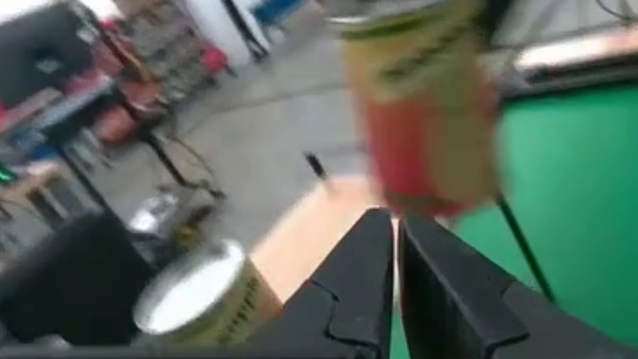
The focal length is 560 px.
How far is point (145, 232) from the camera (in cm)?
328.1
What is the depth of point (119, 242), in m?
2.626
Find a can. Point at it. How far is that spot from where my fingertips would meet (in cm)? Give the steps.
Where the fingertips would meet: at (395, 232), depth ≈ 11.0 cm
Can: at (425, 95), depth ≈ 24.3 cm
Forward = object depth - fingertip depth = 24.3 - 11.0 = 13.3 cm
Right of the fingertips ≈ 2.5 cm
Down from the fingertips ≈ -3.6 cm
Total distance = √(forward² + right² + down²) = √(13.3² + 2.5² + (-3.6)²) = 14.0 cm
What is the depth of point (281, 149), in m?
3.821
